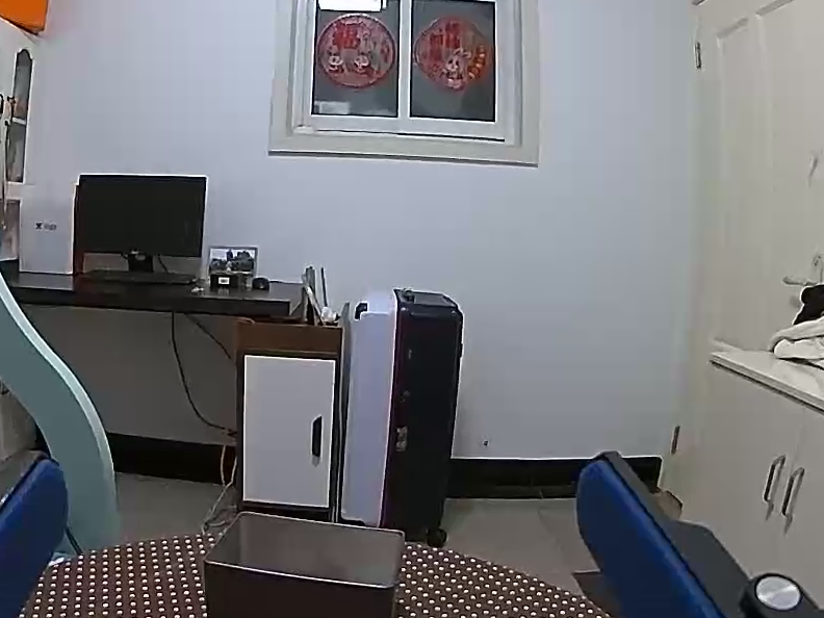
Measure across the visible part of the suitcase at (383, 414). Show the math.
Actual size ≈ 33.2 cm
Edges: (344, 411), (454, 420)
Size in pixels = sqrt((454 - 344)^2 + (420 - 411)^2) = 110 px
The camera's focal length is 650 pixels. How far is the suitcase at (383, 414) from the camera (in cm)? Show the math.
Distance = focal length * actual size / size in pixels = 650 * 33.2 / 110 = 196.2 cm
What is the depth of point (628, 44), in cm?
227.7
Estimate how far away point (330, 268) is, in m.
2.395
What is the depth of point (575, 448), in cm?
239.4
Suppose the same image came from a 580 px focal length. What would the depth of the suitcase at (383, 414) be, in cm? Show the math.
Distance = focal length * actual size / size in pixels = 580 * 33.2 / 110 = 175.1 cm
